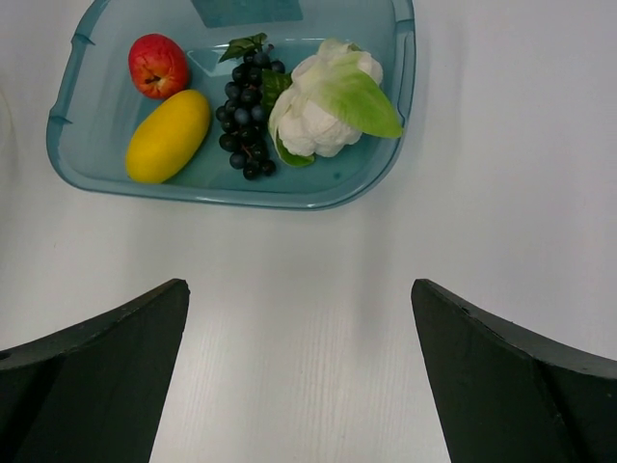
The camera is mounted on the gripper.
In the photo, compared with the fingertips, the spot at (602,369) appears lower.
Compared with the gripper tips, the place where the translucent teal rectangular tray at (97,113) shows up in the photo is higher.
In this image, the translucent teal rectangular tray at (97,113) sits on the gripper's left.
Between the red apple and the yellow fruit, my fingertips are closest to the yellow fruit.
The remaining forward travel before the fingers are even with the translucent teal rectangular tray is 30.4 centimetres.
